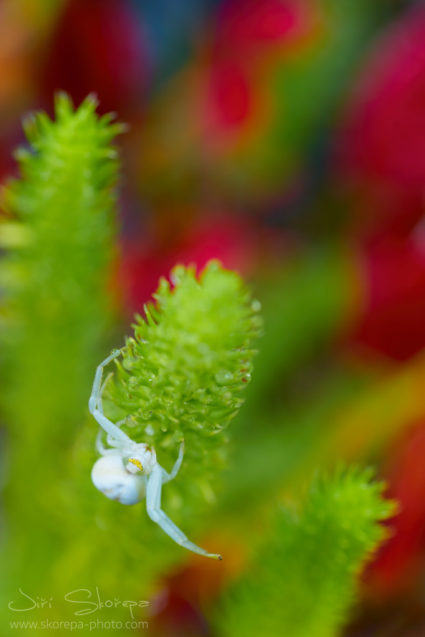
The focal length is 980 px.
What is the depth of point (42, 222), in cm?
9.7
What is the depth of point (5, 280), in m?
0.104
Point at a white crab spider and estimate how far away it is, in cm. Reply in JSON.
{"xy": [132, 468], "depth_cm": 8.0}
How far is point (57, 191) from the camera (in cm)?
9.4
